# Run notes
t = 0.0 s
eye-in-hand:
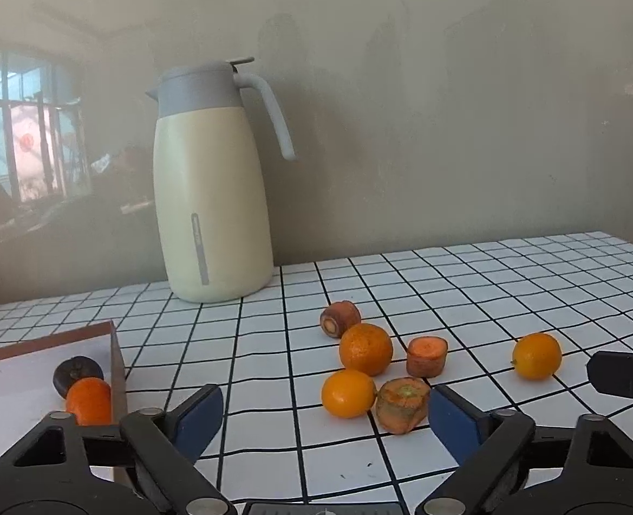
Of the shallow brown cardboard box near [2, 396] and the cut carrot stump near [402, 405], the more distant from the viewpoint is the shallow brown cardboard box.
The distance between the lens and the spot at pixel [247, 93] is 19.2 inches.
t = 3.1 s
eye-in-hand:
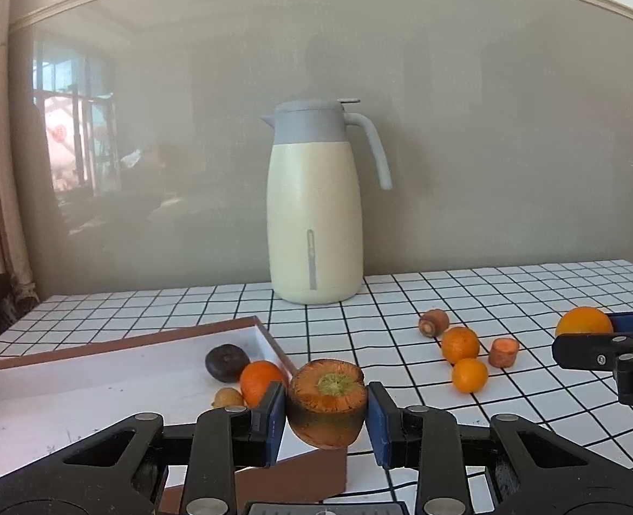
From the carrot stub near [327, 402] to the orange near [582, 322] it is 6.2 inches.
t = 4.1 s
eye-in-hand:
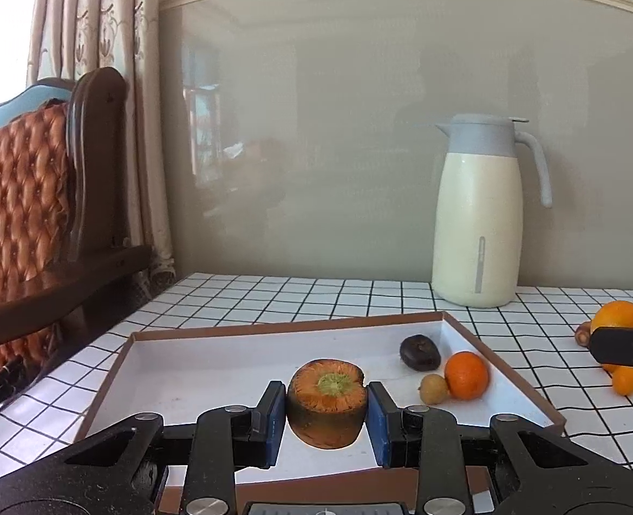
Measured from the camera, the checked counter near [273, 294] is 24.7 inches away.
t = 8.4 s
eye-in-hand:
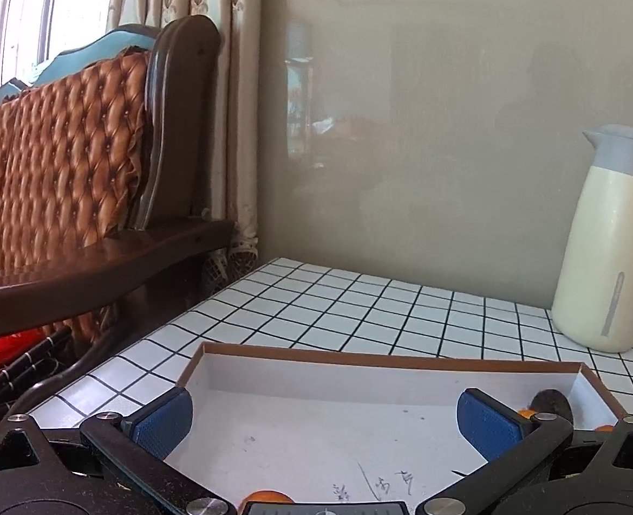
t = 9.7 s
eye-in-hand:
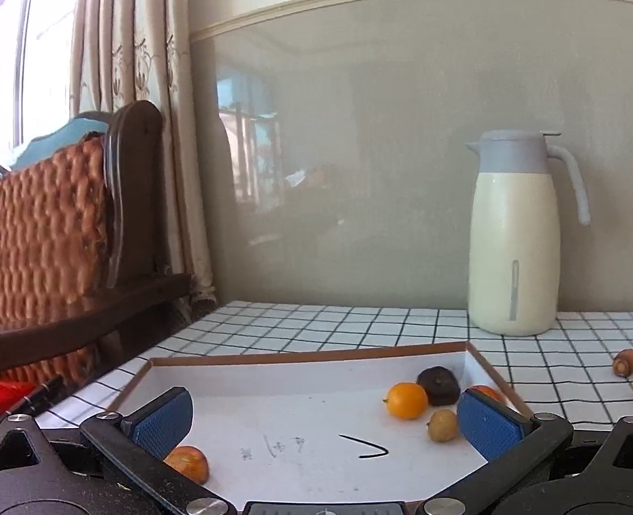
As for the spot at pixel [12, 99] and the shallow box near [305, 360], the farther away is the spot at pixel [12, 99].
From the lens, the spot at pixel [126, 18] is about 27.3 inches away.
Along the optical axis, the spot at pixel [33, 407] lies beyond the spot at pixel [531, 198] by 2.7 inches.
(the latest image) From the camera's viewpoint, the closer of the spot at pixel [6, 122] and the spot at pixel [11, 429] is the spot at pixel [11, 429].
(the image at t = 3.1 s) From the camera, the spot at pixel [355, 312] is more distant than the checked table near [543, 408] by 8.9 inches.
